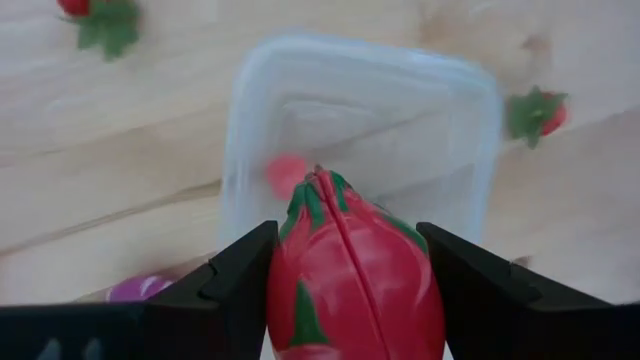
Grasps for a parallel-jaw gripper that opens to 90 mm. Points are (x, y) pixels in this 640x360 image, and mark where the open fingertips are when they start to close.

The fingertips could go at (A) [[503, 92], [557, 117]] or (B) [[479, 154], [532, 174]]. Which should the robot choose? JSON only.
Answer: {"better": "A", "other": "misses"}

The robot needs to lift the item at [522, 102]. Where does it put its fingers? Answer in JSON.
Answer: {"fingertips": [[500, 153], [558, 91]]}

